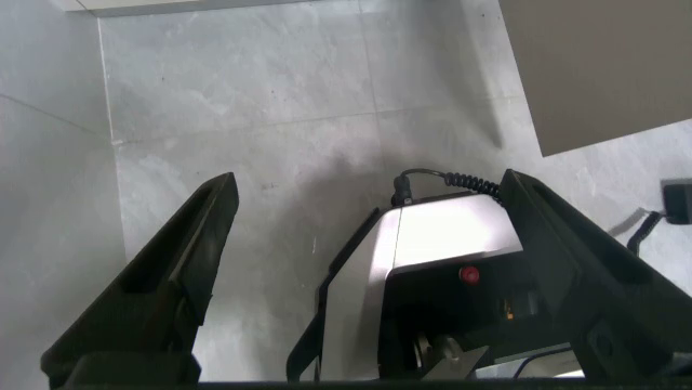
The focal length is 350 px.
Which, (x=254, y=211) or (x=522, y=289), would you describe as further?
(x=254, y=211)

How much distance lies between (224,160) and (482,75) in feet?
2.08

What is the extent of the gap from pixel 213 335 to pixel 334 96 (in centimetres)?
58.3

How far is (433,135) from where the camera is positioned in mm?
820

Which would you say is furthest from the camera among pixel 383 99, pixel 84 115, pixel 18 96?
pixel 383 99

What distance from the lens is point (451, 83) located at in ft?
2.73

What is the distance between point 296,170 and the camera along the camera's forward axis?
0.78 meters

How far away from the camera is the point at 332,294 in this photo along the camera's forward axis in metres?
0.53

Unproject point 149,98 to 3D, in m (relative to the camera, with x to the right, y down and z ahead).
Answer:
(-0.418, -0.216, 0.752)

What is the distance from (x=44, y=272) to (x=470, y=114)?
869mm

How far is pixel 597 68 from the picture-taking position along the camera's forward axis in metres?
0.56

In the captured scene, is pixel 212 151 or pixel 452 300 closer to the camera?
pixel 452 300

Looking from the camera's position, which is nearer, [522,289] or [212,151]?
[522,289]

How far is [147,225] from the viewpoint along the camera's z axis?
0.75 meters

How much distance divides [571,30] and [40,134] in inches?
34.54

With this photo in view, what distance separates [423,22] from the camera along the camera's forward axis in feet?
2.73

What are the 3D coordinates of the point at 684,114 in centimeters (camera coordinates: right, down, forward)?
(45.9, -11.4, 46.9)

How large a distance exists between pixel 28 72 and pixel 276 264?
53.1 centimetres

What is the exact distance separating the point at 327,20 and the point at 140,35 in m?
0.41

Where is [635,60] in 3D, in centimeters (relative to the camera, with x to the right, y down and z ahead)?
(42.2, -20.1, 50.5)

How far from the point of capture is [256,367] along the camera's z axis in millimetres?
754

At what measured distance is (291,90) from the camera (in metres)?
0.79

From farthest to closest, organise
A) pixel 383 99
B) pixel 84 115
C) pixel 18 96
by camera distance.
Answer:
pixel 383 99 → pixel 84 115 → pixel 18 96
